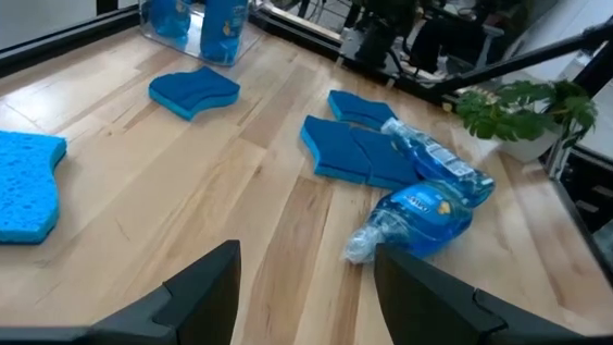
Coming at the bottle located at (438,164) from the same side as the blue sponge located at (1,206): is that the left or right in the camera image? left
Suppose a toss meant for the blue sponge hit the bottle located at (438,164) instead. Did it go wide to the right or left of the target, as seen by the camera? right
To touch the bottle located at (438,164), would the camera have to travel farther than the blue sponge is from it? yes
